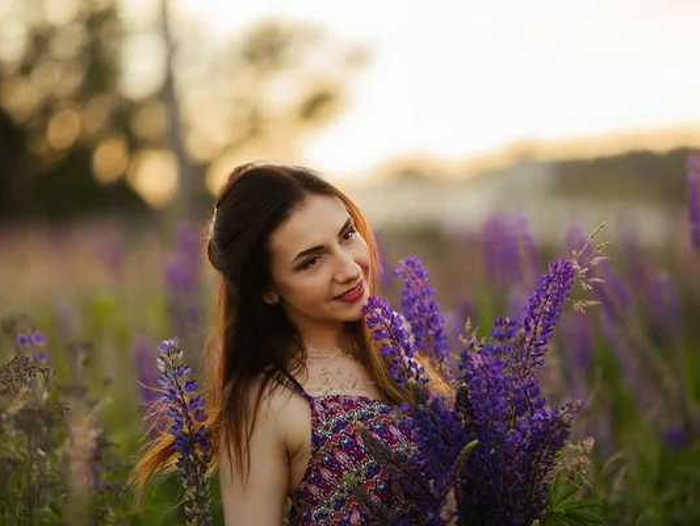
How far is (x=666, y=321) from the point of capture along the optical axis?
13.5 ft

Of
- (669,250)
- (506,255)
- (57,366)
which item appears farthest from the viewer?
(669,250)

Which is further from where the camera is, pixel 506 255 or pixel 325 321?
pixel 506 255

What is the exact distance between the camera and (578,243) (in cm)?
354

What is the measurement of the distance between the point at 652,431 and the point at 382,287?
1496 mm

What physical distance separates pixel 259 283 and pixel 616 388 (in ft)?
10.4

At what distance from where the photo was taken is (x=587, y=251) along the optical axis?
15.0 feet

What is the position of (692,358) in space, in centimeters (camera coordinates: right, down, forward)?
(209, 58, 529)

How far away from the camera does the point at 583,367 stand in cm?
407

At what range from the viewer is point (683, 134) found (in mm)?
7757

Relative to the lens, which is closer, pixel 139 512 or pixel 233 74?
pixel 139 512

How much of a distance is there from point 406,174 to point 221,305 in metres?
12.9

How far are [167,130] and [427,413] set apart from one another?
8.73 meters

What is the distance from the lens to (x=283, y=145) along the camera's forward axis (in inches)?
854

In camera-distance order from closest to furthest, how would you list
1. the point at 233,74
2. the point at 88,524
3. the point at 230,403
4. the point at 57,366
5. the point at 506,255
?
the point at 88,524 < the point at 230,403 < the point at 506,255 < the point at 57,366 < the point at 233,74

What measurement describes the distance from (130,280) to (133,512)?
22.4ft

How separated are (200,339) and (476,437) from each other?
207 centimetres

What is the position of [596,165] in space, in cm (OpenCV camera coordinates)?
(395, -157, 1390)

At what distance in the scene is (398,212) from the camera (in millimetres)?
14604

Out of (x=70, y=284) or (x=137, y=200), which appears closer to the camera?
(x=70, y=284)

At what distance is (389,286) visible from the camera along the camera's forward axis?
4.59 meters

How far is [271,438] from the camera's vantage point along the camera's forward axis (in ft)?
7.07

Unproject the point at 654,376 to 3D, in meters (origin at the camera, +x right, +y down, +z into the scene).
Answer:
(1.35, 0.50, 3.84)
